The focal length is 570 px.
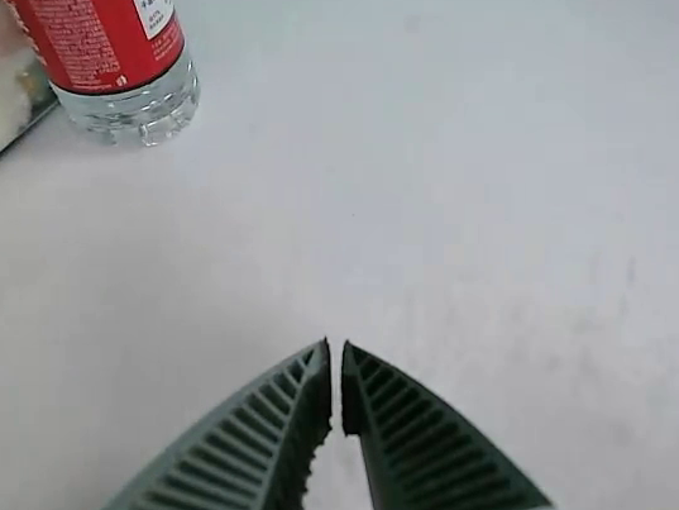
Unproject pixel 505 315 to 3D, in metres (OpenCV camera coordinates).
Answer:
(0.056, 0.021, 0.194)

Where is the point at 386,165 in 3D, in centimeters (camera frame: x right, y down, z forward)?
(1.9, -3.6, 22.5)

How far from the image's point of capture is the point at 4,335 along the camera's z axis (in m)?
0.194

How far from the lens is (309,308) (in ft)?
0.644

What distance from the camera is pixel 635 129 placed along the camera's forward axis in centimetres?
23.4

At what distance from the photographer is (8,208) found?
21.9 cm

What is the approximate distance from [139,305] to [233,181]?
0.058m

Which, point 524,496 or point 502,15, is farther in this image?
point 502,15

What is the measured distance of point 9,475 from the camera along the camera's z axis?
0.174 meters

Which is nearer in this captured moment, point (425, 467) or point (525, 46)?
point (425, 467)

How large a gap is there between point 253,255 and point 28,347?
7.8 cm

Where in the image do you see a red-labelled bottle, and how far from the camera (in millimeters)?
(109,29), 196 millimeters

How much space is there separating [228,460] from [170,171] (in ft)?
0.512

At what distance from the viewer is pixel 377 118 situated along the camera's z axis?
0.779 feet

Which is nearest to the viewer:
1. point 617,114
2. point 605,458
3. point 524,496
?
point 524,496

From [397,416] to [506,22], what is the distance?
0.222 meters

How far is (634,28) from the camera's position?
0.861ft

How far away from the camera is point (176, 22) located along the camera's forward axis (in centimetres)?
22.1
